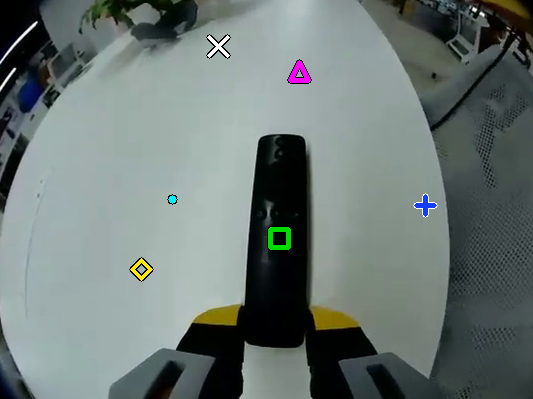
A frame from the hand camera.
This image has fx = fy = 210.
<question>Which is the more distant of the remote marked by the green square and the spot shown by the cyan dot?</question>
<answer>the spot shown by the cyan dot</answer>
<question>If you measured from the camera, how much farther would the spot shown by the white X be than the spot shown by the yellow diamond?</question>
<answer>12.3 cm</answer>
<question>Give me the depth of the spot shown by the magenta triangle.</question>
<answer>21.6 cm</answer>
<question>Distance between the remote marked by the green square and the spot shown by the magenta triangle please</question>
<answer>20.9 cm</answer>
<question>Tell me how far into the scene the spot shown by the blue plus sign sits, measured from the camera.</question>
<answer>14.0 cm</answer>
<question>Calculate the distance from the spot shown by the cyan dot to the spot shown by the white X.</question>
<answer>27.6 cm</answer>
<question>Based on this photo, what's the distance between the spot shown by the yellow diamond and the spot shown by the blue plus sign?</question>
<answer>25.2 cm</answer>
